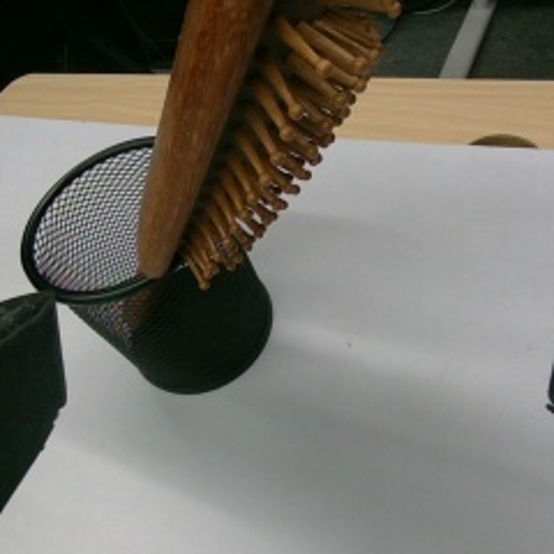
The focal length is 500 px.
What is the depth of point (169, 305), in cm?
20.1
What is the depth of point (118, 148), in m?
0.233
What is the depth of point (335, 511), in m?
0.208
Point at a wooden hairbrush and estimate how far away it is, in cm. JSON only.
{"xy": [275, 56], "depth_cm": 9.5}
